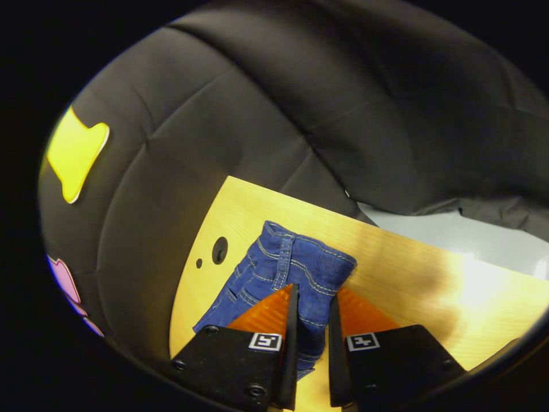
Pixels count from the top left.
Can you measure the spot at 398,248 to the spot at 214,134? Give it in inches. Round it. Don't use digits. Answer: Seventeen inches.
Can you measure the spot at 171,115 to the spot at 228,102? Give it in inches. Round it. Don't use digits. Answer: Six inches.
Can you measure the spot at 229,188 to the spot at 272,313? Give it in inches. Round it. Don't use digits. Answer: Fourteen inches.
